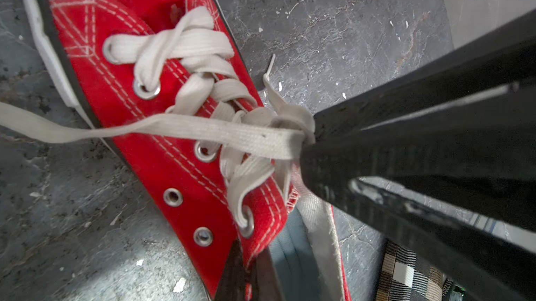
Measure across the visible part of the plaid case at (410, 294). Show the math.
True size ~ 6.0 cm
Edges: (377, 290), (441, 299)
Size in pixels = sqrt((441 - 377)**2 + (299 - 290)**2) = 65 px
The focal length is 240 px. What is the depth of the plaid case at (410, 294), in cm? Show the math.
Depth = focal length * true size / size in pixels = 240 * 6.0 / 65 = 22.2 cm
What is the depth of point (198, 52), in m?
0.094
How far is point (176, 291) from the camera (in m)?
0.133
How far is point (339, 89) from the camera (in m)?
0.233
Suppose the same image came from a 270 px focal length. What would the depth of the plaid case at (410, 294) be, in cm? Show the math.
Depth = focal length * true size / size in pixels = 270 * 6.0 / 65 = 24.9 cm
